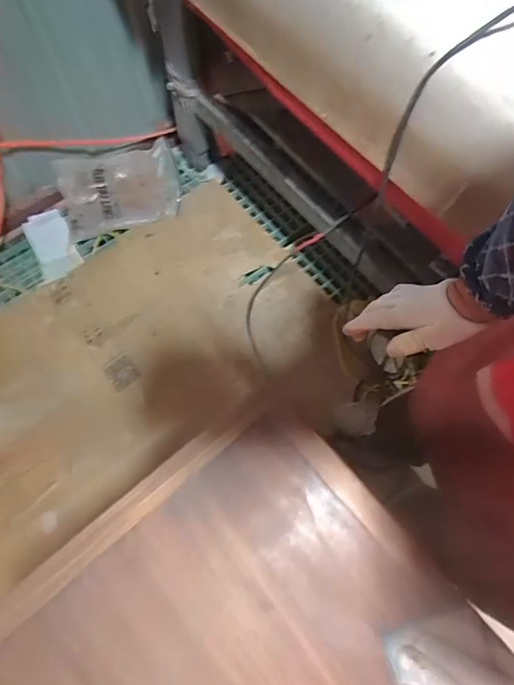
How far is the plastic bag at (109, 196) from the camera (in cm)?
126.4
